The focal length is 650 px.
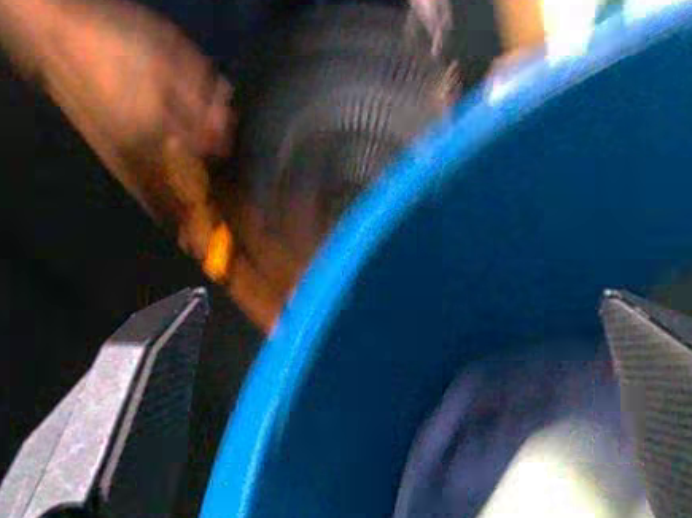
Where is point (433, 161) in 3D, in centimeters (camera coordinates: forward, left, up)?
(19.1, -2.6, 3.0)

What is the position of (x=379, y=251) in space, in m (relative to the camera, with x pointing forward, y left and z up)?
(0.180, -0.009, 0.002)

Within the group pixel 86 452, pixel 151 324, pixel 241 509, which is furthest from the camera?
pixel 241 509

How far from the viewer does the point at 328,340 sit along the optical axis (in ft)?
0.549

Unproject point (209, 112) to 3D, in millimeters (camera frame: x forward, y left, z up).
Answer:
(522, 113, 122)

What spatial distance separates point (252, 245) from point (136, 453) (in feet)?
1.996

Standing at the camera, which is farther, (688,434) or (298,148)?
(298,148)

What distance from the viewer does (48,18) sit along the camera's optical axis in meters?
0.460

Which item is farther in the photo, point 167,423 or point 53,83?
point 53,83

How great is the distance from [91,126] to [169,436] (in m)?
0.468

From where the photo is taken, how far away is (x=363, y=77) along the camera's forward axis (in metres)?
0.557

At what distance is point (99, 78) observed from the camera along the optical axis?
1.554 ft

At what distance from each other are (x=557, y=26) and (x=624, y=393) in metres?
0.189

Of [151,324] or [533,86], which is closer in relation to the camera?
[151,324]

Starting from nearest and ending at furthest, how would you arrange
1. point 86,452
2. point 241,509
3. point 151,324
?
1. point 86,452
2. point 151,324
3. point 241,509

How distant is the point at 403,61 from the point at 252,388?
1.429 ft

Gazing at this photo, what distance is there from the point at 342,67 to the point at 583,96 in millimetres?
383

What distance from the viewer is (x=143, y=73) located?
0.476 metres

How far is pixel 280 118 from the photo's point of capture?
0.598m

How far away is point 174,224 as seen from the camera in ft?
1.957

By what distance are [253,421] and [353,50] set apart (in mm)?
449

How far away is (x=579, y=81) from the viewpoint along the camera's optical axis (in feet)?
0.647

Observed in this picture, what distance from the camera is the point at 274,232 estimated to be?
0.670 meters
